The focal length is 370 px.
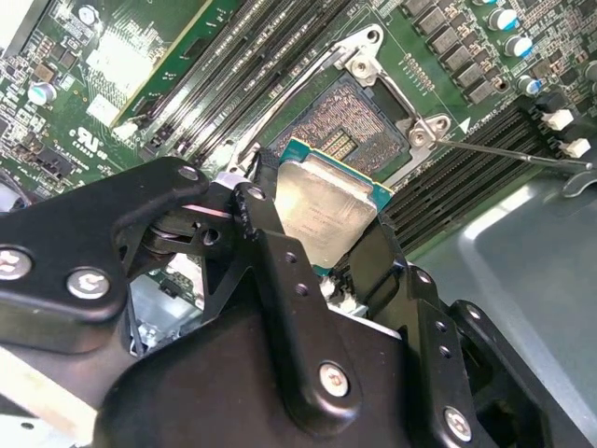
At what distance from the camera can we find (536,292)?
168mm

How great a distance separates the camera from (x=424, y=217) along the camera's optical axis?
212 millimetres

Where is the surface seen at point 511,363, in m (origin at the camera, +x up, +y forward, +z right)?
(-0.037, 0.097, 0.057)

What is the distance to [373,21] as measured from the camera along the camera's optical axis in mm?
161

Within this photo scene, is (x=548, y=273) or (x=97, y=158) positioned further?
(x=97, y=158)

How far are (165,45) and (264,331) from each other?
0.148m

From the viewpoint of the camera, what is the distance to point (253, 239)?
92 millimetres

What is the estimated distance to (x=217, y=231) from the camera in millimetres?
105

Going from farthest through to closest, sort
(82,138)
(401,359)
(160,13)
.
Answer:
1. (82,138)
2. (160,13)
3. (401,359)

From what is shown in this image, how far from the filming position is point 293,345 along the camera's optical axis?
64 mm

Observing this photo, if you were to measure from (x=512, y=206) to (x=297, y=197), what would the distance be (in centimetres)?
14.0

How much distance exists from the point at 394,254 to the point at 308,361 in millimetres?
75

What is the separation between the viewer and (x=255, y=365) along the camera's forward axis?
65 mm

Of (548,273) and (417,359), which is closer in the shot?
(417,359)

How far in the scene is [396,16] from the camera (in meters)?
0.161

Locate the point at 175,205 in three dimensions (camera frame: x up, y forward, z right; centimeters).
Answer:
(0.4, 9.5, -3.1)

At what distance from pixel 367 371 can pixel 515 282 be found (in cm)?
13.8

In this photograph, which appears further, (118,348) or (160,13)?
(160,13)

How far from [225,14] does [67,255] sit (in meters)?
0.124

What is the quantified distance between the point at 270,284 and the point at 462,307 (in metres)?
0.069

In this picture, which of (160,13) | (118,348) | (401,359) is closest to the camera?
(118,348)

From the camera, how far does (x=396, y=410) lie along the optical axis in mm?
71

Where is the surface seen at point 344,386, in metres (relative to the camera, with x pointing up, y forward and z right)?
(-0.028, 0.062, 0.008)
